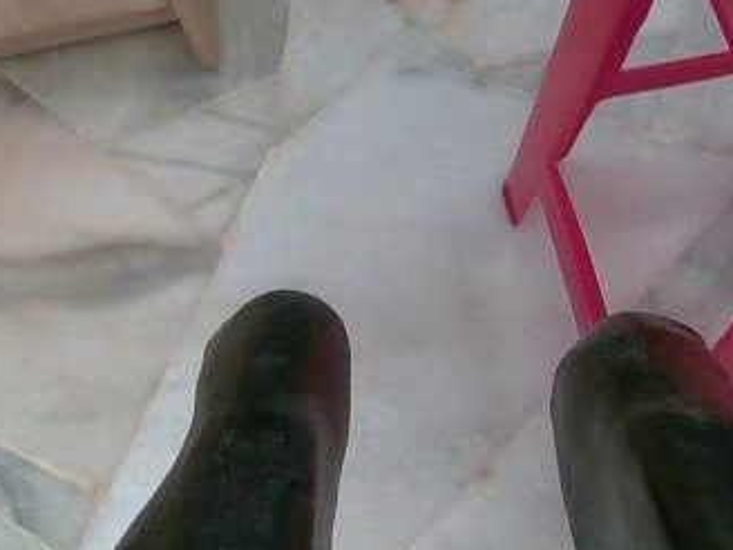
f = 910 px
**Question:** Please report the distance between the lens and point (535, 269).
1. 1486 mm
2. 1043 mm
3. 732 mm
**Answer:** 3

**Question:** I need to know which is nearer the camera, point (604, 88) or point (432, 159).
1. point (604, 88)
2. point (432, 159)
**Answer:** 1

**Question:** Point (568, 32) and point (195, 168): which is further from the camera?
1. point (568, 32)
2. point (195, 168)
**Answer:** 2

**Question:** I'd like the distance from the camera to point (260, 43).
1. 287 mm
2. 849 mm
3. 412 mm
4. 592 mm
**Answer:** 2

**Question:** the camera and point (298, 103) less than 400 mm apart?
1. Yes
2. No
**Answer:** 2

